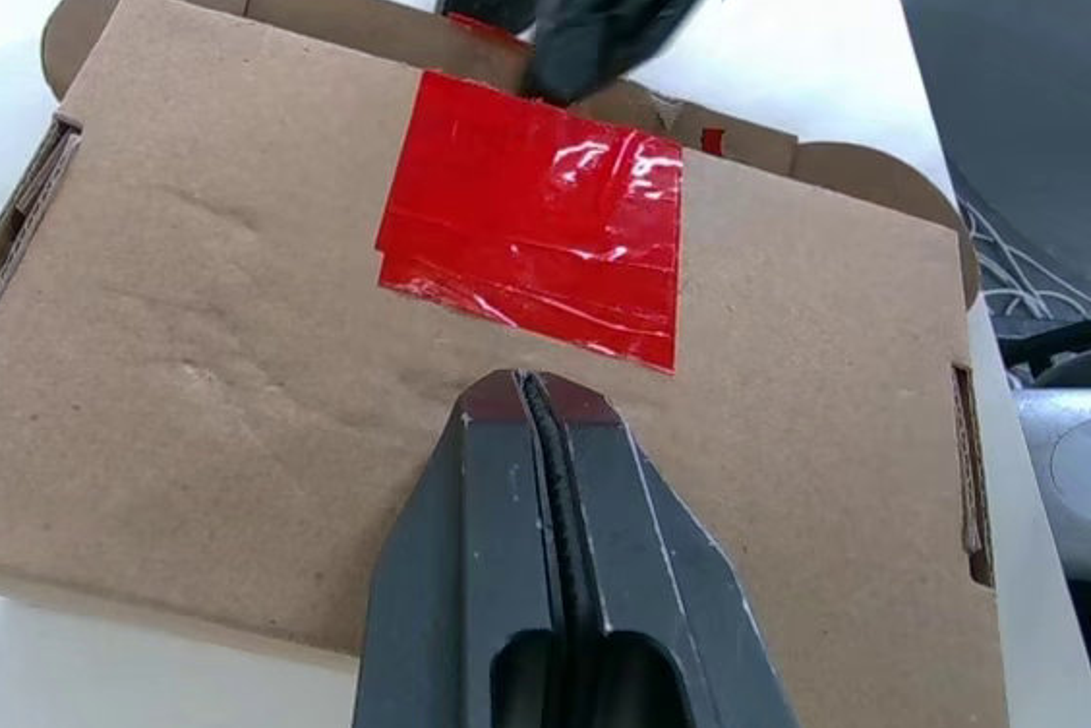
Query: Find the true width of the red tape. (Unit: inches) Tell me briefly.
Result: The red tape is approximately 1.8 inches in width.
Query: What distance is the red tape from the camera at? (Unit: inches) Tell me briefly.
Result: The distance between the lens and the red tape is 4.6 inches.
